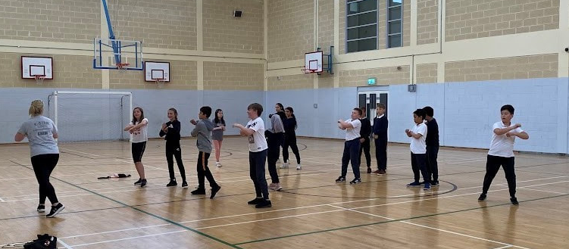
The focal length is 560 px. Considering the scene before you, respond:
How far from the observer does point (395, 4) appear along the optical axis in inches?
936

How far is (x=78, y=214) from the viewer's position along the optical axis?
8.08 metres

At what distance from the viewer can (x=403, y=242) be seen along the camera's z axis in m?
6.30

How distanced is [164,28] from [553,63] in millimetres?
17720

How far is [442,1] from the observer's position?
21765 millimetres

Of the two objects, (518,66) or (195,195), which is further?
(518,66)

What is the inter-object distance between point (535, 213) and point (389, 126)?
16.4 metres

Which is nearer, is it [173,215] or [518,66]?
[173,215]

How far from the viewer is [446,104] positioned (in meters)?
21.8

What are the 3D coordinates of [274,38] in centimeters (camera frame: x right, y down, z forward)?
(-53, -469, 3034)

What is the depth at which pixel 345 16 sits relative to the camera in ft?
85.3

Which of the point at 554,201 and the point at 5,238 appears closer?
the point at 5,238

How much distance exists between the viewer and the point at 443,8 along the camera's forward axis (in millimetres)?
21750

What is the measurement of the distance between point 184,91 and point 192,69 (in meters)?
1.21

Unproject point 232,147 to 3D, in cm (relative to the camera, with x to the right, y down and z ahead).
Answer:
(-211, 92, 2253)

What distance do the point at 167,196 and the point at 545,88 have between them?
14.1m

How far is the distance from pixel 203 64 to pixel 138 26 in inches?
152

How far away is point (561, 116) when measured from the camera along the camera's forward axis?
18.2 m

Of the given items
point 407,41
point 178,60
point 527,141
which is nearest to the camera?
point 527,141

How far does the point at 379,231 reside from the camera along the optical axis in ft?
22.5

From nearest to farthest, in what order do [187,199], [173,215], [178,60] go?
[173,215], [187,199], [178,60]

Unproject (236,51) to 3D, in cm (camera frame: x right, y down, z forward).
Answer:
(-256, -390, 2996)

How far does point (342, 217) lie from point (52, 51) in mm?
20832
